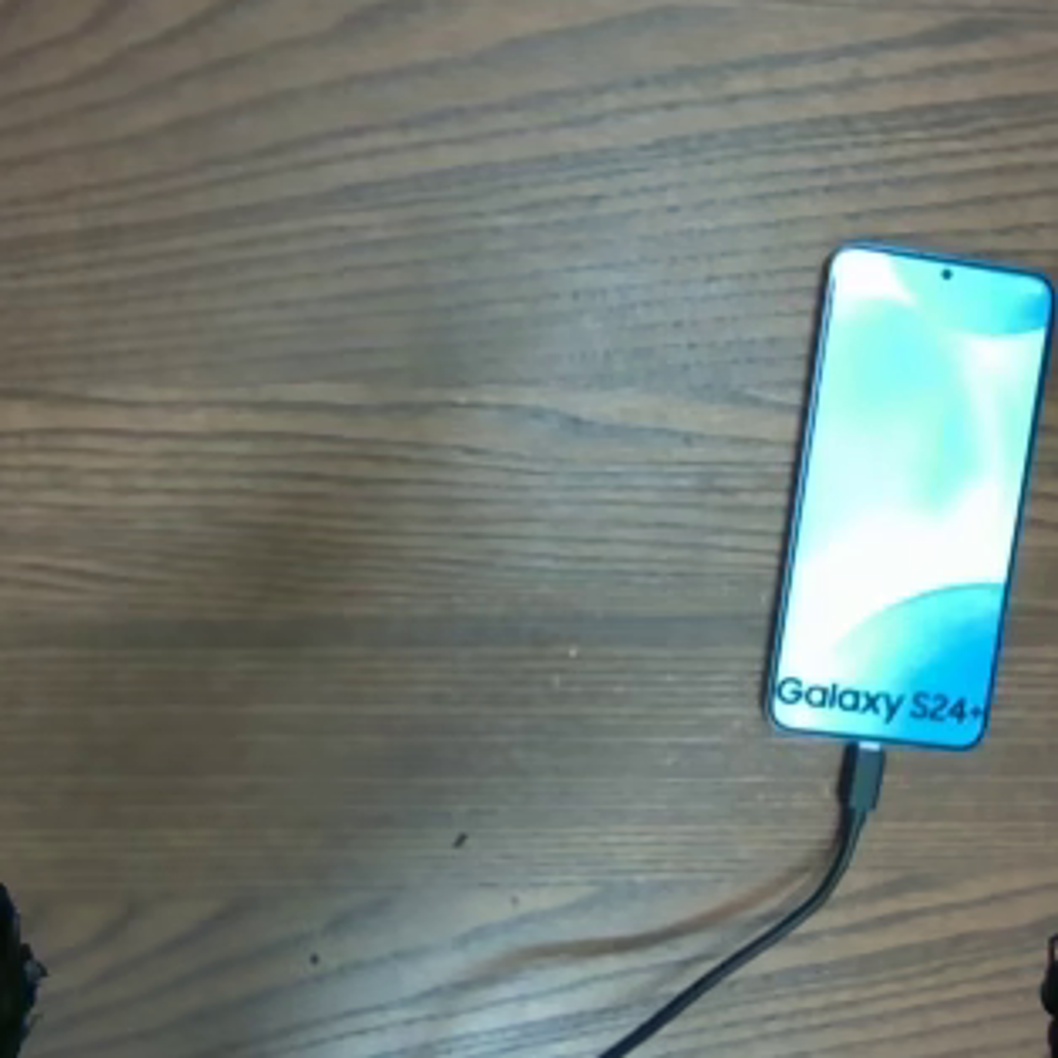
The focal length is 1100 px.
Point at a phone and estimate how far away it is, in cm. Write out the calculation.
Location: (938, 325)
Edge pixels: (878, 739), (944, 262)
Size in the image = sqrt((944 - 878)^2 + (739 - 262)^2) = 482 px
Physical size: about 15.6 cm
Distance from the camera = focal length * physical size / size in the image = 1100 * 15.6 / 482 = 35.6 cm
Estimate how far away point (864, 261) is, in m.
0.347
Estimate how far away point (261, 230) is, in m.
0.337
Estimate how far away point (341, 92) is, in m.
0.335
